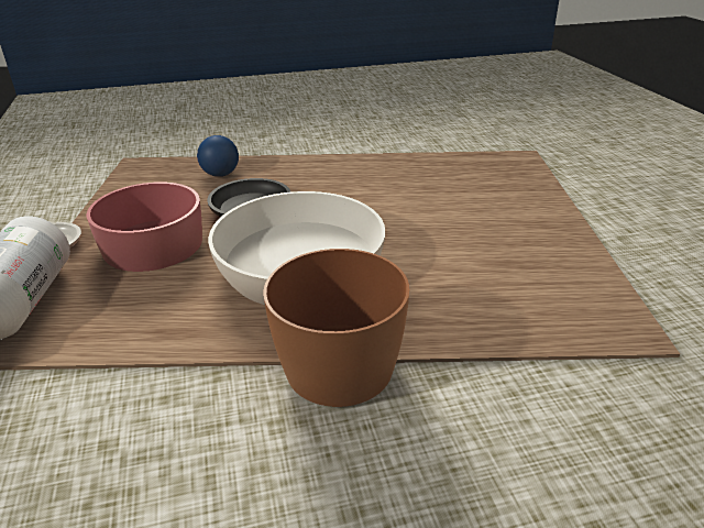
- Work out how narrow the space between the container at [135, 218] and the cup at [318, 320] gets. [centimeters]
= 14
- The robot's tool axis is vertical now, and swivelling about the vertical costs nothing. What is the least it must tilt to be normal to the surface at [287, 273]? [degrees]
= 88
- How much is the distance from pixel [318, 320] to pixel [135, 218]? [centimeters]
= 23
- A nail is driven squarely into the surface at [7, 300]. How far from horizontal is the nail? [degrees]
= 22
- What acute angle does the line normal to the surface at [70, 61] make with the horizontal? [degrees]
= 0
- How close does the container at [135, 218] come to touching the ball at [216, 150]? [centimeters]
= 8
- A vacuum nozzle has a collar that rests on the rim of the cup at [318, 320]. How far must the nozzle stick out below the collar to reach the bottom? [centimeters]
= 6
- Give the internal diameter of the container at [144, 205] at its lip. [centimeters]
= 8
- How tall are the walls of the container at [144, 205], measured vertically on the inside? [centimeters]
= 4
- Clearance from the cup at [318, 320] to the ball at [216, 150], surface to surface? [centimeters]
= 26
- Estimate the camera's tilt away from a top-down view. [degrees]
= 57
